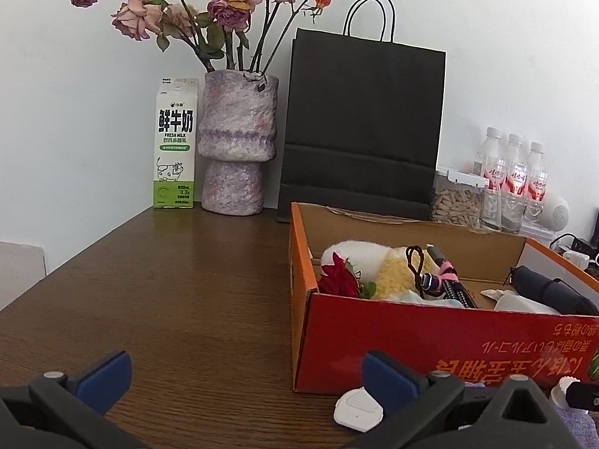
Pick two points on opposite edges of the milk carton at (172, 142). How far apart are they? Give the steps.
Real size ≈ 7.1 cm
Endpoints: (154, 142), (195, 144)
Size in the image = √((195 - 154)² + (144 - 142)²) = 41 px
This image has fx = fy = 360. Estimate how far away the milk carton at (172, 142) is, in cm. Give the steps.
Distance = focal length × real size / size in the image = 360 × 7.1 / 41 = 62.3 cm
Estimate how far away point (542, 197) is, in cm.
56.6
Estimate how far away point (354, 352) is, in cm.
20.0
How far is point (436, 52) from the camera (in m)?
0.46
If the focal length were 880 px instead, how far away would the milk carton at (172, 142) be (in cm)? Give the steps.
Distance = focal length × real size / size in the image = 880 × 7.1 / 41 = 152.4 cm
